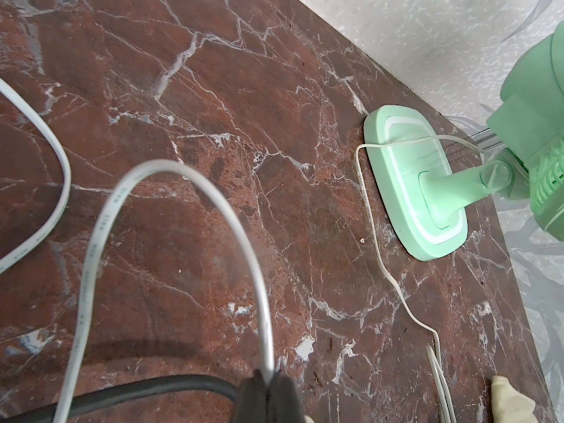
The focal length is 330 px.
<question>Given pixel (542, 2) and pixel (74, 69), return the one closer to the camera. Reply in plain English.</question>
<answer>Pixel (74, 69) is closer.</answer>
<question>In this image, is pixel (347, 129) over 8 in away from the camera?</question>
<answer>yep</answer>
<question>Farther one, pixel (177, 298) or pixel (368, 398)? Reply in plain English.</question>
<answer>Pixel (368, 398) lies farther out.</answer>
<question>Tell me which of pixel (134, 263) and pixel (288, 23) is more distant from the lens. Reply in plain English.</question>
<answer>I'd go with pixel (288, 23).</answer>
